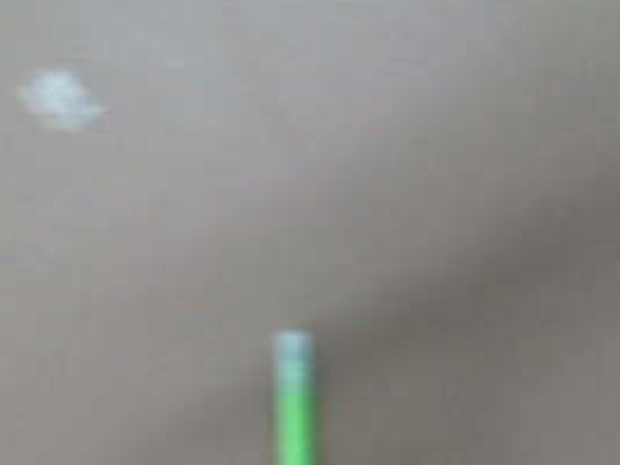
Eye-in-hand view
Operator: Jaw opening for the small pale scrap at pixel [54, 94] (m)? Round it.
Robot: 0.04 metres.
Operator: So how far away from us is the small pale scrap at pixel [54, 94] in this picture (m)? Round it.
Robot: 0.48 metres.
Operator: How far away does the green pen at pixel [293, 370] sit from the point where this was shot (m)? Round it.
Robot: 0.52 metres.
